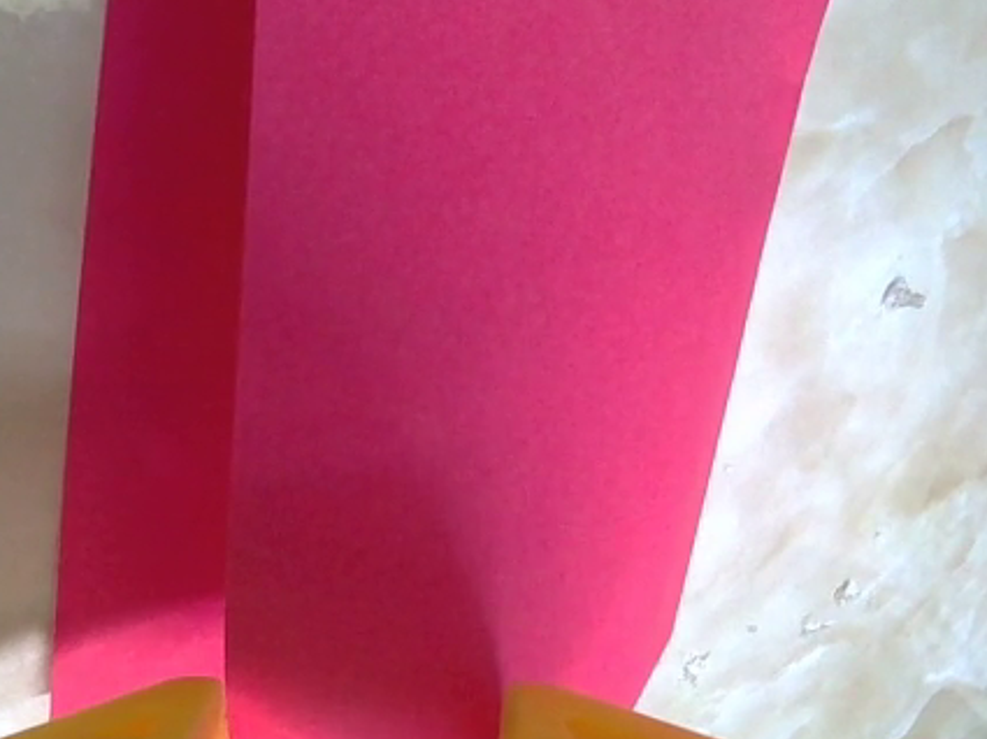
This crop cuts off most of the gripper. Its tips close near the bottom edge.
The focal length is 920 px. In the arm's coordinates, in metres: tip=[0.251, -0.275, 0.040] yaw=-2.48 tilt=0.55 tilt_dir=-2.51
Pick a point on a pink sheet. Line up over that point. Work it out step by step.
Pink sheet: at (537, 36)
Spot straight below the gripper: (295, 635)
Offset right in the image ≈ 0.034 m
Offset up in the image ≈ 0.063 m
Image right, in the arm's axes = (cos(yaw), sin(yaw)) = (cos(-2.48), sin(-2.48)) = (-0.789, -0.614)
Image up, in the arm's axes = (-sin(yaw), cos(yaw)) = (0.614, -0.789)
Move = offset right × image right + offset up × image up = 0.034 × (-0.789, -0.614) + 0.063 × (0.614, -0.789) = (0.012, -0.071) m
Goal = tip + move = (0.251, -0.275) + (0.012, -0.071) = (0.263, -0.346) m
Length of the move = √(0.012² + (-0.071)²) = 0.072 m
Lined up already (within 0.02 m)? 0.072 ≥ 0.02, so no
